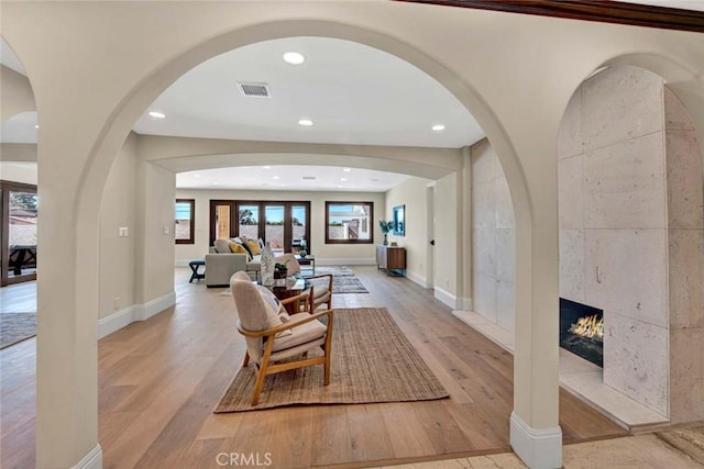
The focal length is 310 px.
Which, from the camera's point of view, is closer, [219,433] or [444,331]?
[219,433]

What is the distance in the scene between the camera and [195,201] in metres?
9.83

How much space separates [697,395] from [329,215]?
29.8 ft

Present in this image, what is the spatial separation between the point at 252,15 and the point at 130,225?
3.78 metres

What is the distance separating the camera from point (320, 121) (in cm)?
356

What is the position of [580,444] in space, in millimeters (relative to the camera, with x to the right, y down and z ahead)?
(1370, 1261, 1843)

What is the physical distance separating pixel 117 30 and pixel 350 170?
215 inches

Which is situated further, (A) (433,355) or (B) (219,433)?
(A) (433,355)

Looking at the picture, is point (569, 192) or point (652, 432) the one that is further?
point (569, 192)

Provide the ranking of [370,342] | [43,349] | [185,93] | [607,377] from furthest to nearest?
[370,342]
[185,93]
[607,377]
[43,349]

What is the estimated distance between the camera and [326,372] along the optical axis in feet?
8.08

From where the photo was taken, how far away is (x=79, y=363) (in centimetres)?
144

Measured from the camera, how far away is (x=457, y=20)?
1.59 m

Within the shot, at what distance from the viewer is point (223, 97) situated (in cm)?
296

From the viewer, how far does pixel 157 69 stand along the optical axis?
56.9 inches

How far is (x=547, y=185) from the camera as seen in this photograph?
1.66m

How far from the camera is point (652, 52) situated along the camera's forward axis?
171cm

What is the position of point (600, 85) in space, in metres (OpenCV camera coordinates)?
(1.96, -1.18, 2.43)

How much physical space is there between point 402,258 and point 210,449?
260 inches

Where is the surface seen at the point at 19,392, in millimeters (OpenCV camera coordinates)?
(-2551, 1214, 2354)

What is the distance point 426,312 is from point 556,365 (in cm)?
300

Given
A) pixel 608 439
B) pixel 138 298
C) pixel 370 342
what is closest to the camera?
pixel 608 439

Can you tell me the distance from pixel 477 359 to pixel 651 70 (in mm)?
2574
